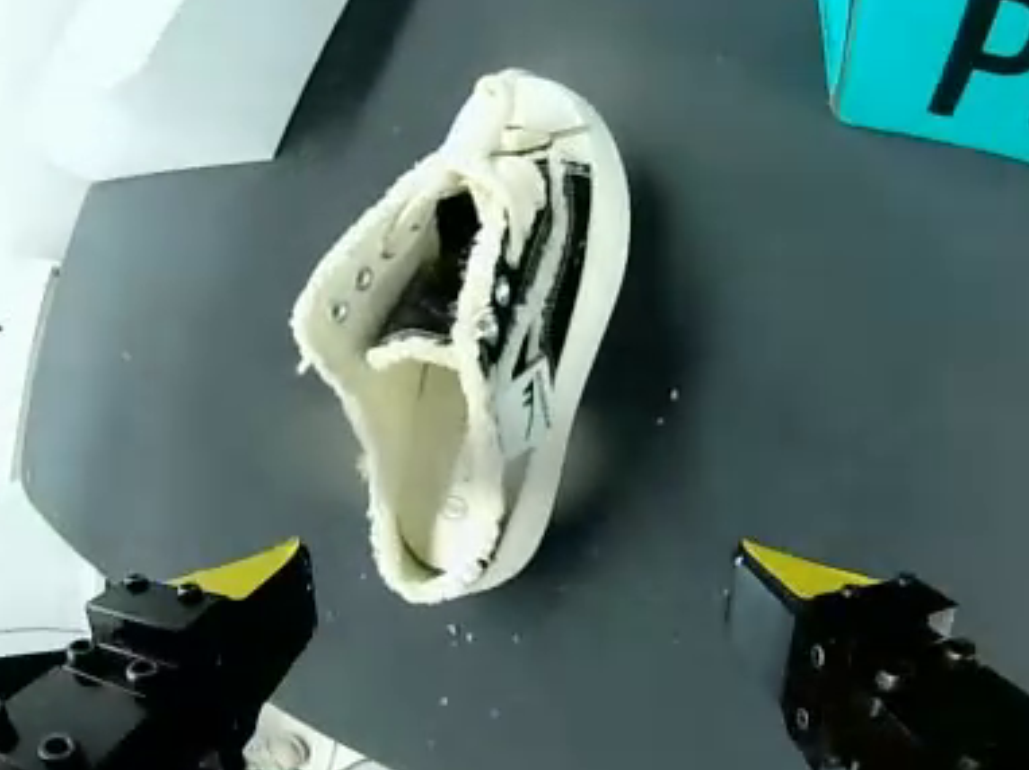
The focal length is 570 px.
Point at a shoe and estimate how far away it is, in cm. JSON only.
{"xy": [467, 335], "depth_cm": 18.6}
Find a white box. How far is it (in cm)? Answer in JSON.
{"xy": [211, 1], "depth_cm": 29.5}
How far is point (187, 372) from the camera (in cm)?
38.2
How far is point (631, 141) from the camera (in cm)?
29.3
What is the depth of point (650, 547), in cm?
24.7
